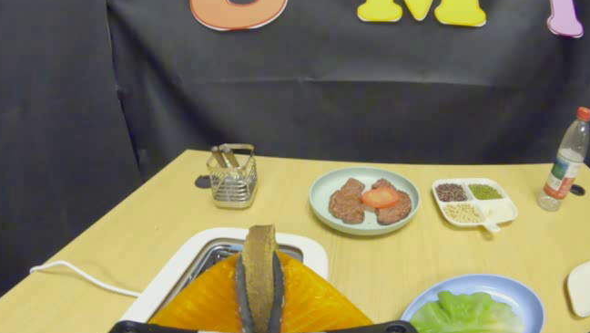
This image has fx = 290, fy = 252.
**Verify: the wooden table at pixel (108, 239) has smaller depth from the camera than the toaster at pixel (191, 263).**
no

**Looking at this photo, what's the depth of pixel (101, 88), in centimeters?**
72.2

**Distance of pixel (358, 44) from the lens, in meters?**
0.681

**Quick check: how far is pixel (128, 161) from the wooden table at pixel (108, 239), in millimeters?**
533

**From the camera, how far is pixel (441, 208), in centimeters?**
49.1

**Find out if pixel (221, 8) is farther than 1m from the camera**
no

